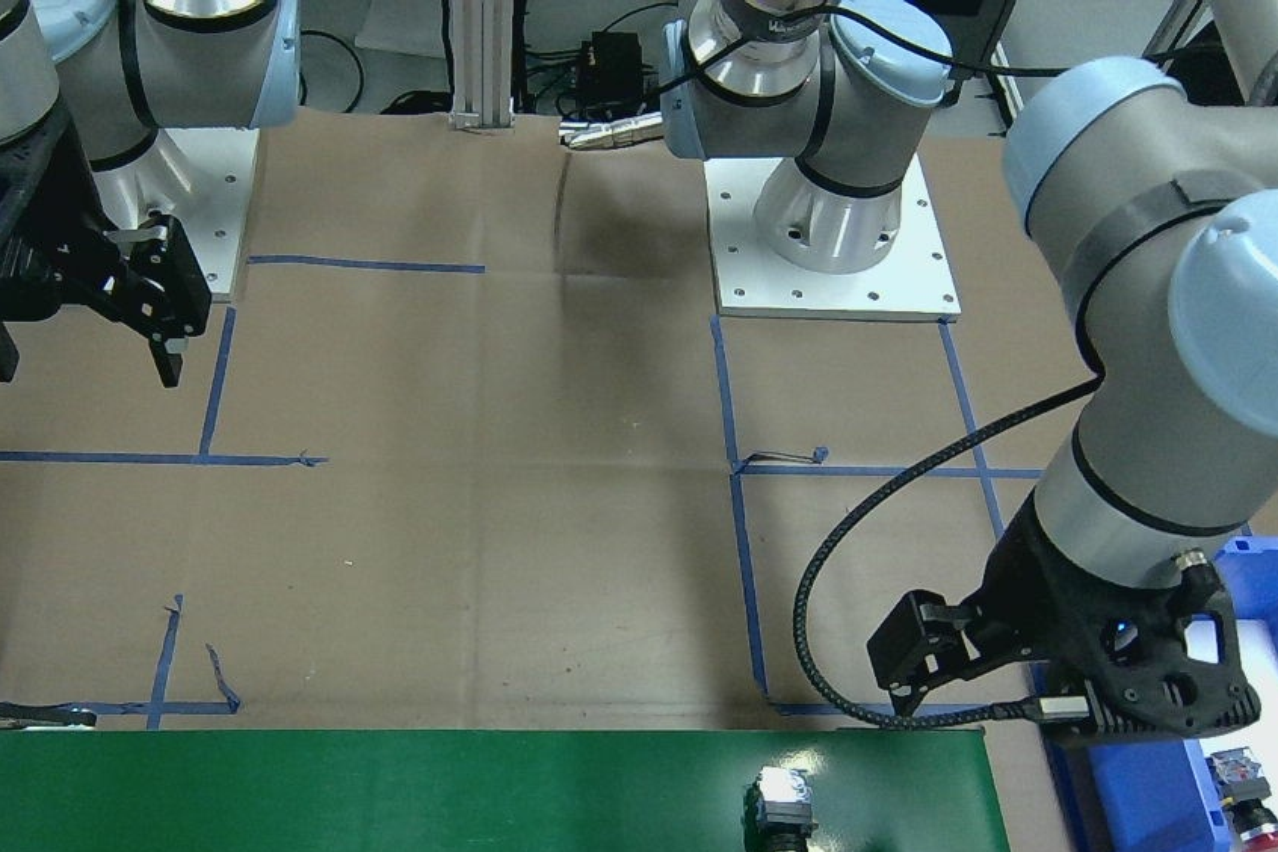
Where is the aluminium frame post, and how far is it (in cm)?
(481, 30), 108.7 cm
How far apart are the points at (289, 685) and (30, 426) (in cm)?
36.5
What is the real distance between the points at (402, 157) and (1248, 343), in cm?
99.1
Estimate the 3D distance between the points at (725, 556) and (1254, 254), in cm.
61.1
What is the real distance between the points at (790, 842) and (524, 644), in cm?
27.7
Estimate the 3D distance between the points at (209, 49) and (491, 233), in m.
0.328
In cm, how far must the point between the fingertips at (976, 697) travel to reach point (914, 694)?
6.1
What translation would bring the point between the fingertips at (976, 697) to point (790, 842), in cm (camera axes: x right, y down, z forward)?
-8.0, 11.6, 11.8
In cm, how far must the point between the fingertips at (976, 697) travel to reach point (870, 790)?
18.7
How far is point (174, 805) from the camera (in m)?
0.739
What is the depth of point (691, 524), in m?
0.951
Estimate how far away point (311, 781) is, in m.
0.747
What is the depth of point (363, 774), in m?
0.753
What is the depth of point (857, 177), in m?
1.007
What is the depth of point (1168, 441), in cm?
37.9
